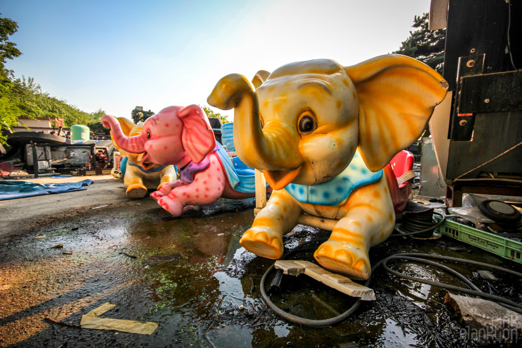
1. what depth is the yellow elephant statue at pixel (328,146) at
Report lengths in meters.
1.19
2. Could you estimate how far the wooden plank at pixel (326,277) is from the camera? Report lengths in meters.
1.19
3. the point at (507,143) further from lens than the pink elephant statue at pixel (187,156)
nope
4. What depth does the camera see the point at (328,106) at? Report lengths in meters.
1.20
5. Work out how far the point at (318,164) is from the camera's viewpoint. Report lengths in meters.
1.22
